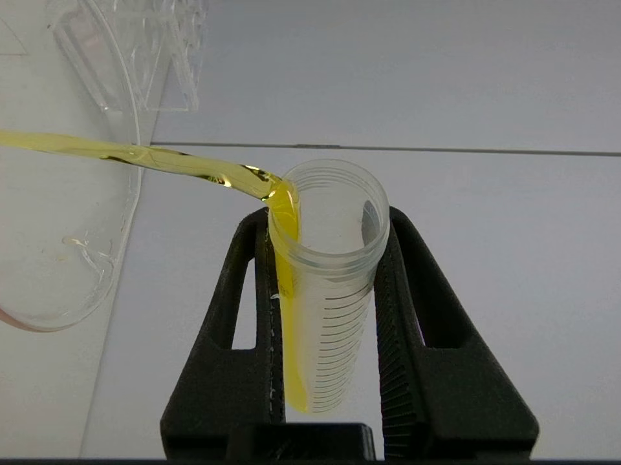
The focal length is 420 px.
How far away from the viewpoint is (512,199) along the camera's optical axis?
15.99 inches

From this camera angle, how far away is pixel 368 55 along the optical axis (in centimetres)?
48.3

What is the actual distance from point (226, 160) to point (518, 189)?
0.28 meters

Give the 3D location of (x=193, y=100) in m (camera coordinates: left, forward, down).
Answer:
(0.129, 0.458, -0.145)

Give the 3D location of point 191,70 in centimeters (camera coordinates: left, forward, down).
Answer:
(13.6, 47.5, -18.5)

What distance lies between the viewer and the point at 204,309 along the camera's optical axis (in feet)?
1.16

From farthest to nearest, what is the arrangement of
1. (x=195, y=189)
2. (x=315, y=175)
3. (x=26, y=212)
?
(x=195, y=189)
(x=26, y=212)
(x=315, y=175)

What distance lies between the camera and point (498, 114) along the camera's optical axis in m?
0.44

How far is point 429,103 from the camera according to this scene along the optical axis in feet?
1.48

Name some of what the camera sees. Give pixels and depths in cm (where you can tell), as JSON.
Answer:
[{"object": "graduated test tube", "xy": [333, 303], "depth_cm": 14.9}, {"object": "beaker", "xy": [85, 277]}, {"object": "yellow stream", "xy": [130, 153]}]

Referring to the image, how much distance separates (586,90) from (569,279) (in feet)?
0.71

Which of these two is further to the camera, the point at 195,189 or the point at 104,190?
the point at 195,189

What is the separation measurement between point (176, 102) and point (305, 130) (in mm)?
147

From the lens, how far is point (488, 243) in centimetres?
38.7

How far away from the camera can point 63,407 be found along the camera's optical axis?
0.28 m

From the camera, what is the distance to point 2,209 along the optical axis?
215mm

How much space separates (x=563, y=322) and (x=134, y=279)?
0.37 metres

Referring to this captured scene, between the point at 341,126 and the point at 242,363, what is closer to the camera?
the point at 242,363
